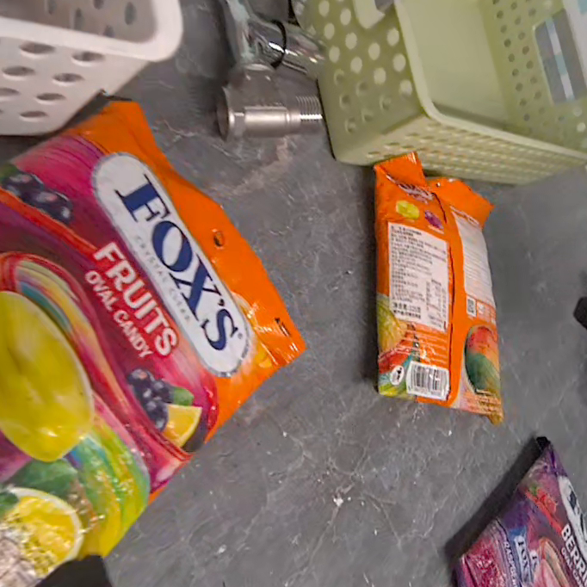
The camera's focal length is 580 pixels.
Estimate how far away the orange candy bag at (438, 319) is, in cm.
39.8
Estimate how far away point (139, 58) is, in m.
0.185
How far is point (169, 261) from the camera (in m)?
0.243
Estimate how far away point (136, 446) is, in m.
0.210
